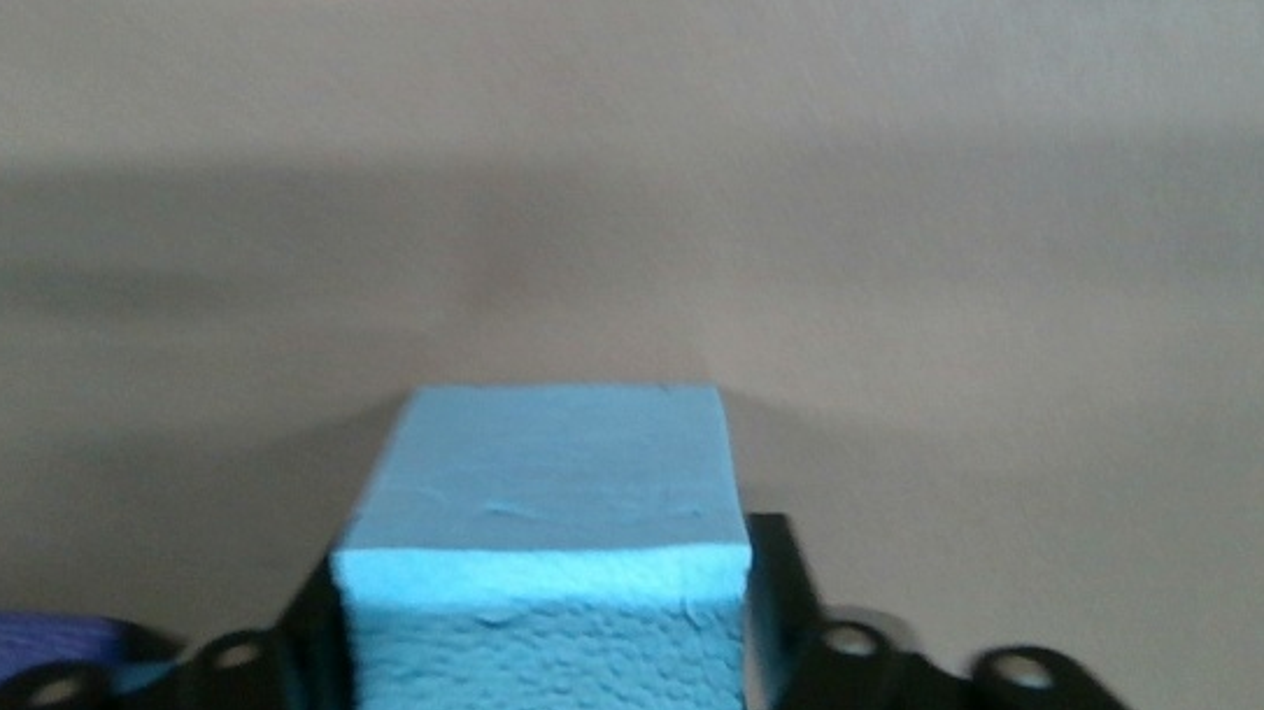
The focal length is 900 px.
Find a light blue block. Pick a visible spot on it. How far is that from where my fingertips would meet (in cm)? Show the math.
Where the fingertips would meet: at (567, 552), depth ~ 16.4 cm
Light blue block: at (541, 564), depth ~ 12.2 cm
Forward = object depth - fingertip depth = 12.2 - 16.4 = -4.2 cm
Right of the fingertips ~ -0.1 cm
Down from the fingertips ~ -1.3 cm
Distance = sqrt(forward**2 + right**2 + down**2) = sqrt((-4.2)**2 + (-0.1)**2 + (-1.3)**2) = 4.4 cm
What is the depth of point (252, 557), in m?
0.183
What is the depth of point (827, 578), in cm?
18.8
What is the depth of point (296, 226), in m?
0.170
